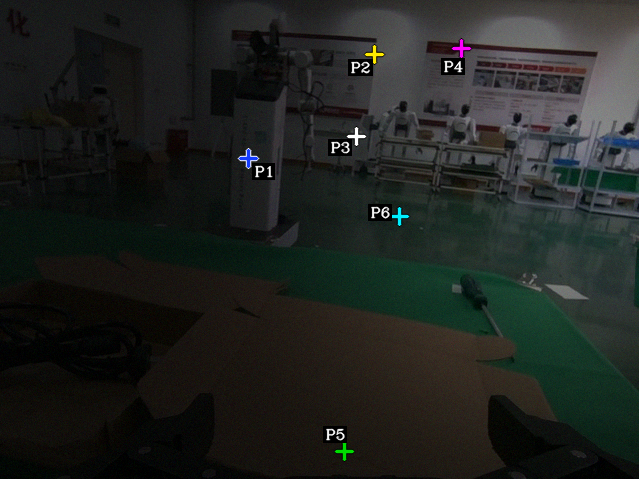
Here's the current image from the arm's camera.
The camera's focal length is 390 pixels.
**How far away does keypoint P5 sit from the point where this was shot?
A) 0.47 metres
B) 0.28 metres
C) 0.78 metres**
B

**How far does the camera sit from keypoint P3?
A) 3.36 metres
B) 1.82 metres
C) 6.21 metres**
C

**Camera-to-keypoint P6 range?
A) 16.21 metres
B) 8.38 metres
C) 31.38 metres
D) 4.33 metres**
D

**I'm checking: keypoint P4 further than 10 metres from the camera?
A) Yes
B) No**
B

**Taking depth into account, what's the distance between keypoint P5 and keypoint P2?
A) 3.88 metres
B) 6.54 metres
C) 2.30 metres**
B

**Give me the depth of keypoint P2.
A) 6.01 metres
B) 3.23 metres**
A

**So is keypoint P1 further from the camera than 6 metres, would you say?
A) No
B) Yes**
A

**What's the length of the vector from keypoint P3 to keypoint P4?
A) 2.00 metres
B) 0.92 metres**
A

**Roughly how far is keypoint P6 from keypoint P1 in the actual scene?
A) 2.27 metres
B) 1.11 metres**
A

